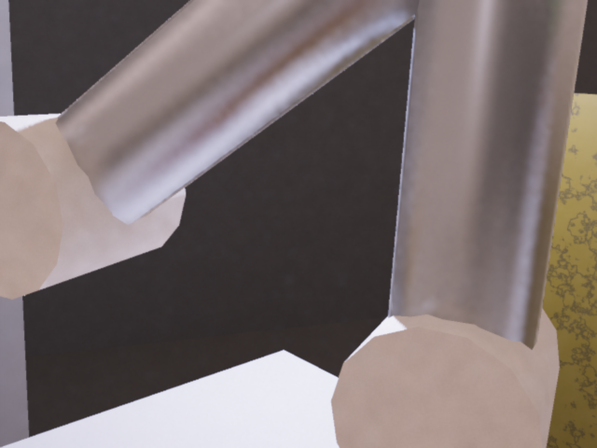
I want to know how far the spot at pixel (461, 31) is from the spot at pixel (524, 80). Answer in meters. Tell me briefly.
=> approx 0.035 m
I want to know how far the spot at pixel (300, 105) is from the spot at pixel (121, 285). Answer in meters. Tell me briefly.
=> approx 1.131 m
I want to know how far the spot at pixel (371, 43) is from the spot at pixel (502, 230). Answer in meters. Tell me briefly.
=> approx 0.112 m
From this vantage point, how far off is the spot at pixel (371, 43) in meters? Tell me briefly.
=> Roughly 0.320 m from the viewpoint.
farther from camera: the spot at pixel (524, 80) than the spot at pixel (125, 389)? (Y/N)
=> N
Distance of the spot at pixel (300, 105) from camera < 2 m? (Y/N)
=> N
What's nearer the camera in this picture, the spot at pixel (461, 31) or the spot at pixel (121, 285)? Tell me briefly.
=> The spot at pixel (461, 31) is closer.
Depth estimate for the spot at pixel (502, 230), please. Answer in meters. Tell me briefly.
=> I'd estimate 0.293 m.
